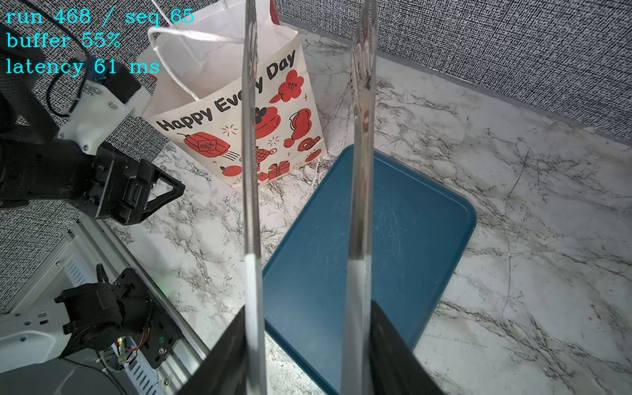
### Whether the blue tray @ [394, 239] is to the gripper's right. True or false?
True.

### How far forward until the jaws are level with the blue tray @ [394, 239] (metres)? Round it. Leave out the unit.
0.26

